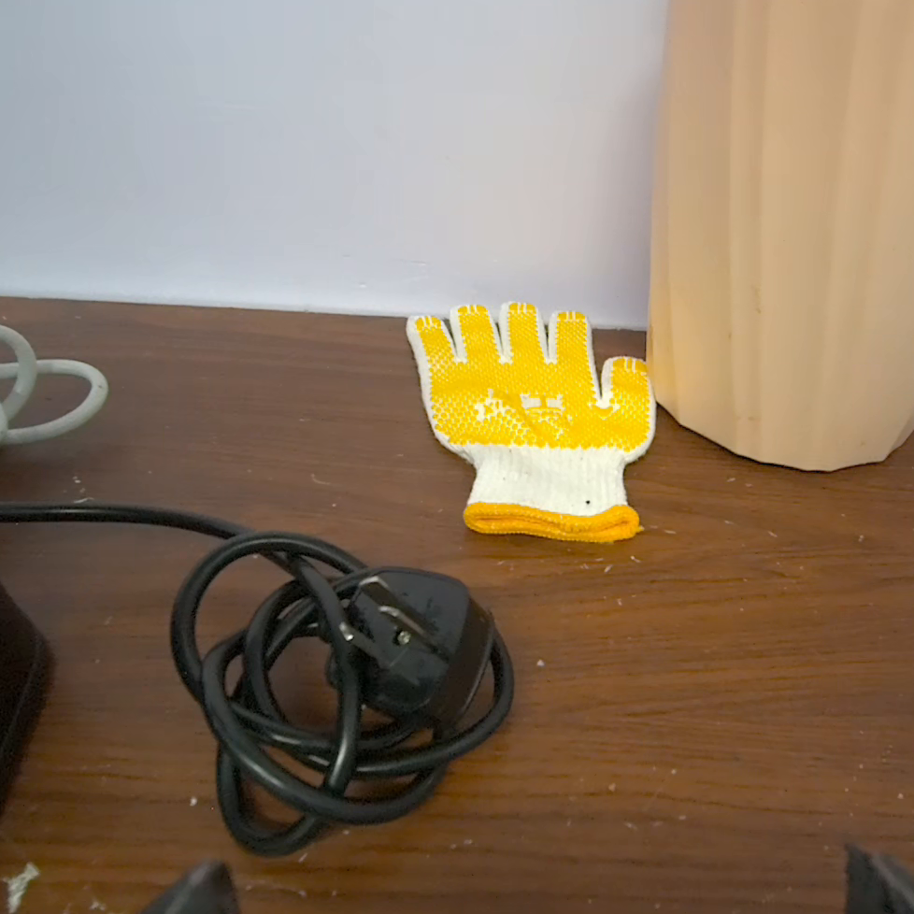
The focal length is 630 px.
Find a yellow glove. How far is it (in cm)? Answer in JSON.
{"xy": [537, 414], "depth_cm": 33.1}
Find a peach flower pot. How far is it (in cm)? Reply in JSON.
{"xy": [859, 217], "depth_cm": 23.1}
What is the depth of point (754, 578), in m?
0.272
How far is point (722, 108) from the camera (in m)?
0.244
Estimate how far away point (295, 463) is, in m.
0.318
